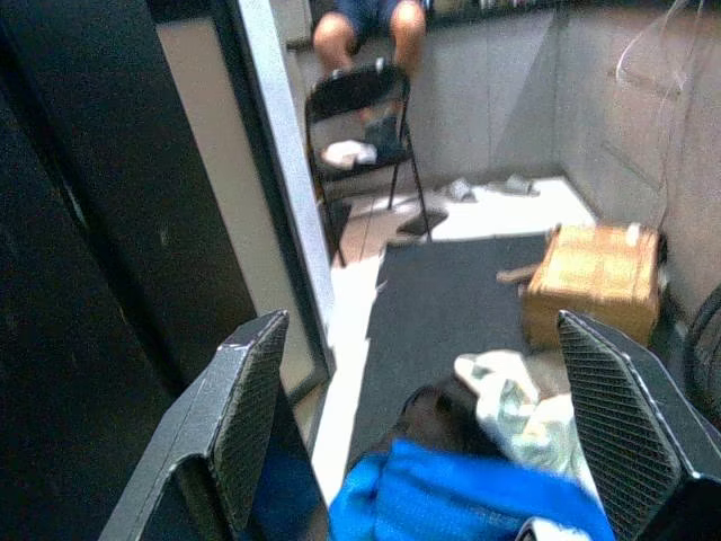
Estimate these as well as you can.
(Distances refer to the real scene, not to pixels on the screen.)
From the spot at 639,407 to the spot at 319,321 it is 42.3 in.
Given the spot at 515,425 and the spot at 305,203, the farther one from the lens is the spot at 305,203.
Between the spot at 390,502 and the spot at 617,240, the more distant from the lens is the spot at 617,240.
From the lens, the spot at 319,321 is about 44.6 in away.
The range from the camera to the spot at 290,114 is 41.5 in.
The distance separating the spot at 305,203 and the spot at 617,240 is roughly 32.6 in.
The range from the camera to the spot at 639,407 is 3.0 in.
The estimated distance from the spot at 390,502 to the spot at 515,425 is 5.1 in.
